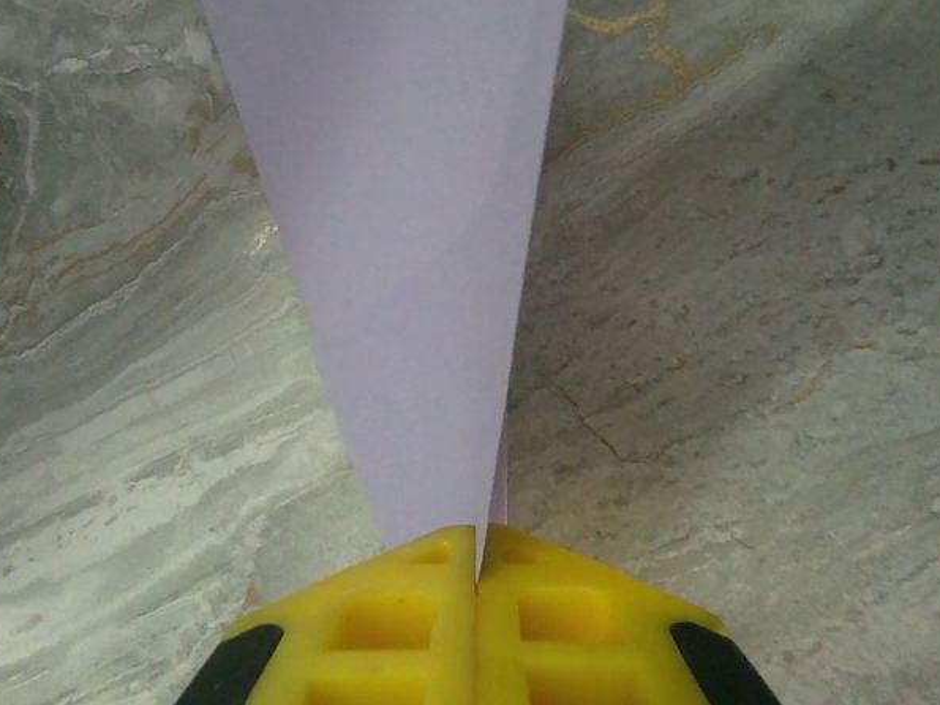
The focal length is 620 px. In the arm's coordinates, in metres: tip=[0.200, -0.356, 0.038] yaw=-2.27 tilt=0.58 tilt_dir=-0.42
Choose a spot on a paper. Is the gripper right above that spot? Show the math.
Paper: pixel (391, 70)
Where the gripper would land: (493, 533)
Offset right in the image ≈ -0.019 m
Offset up in the image ≈ 0.088 m
Image right, in the arm's axes = (cos(yaw), sin(yaw)) = (cos(-2.27), sin(-2.27)) = (-0.644, -0.765)
Image up, in the arm's axes = (-sin(yaw), cos(yaw)) = (0.765, -0.644)
Move = offset right * image right + offset up * image up = -0.019 * (-0.644, -0.765) + 0.088 * (0.765, -0.644) = (0.080, -0.042) m
New position = tip + move = (0.200, -0.356) + (0.080, -0.042) = (0.280, -0.398) m
Length of the move = sqrt(0.080^2 + (-0.042)^2) = 0.090 m
Lined up (within 0.02 m)? 0.090 >= 0.02, so no
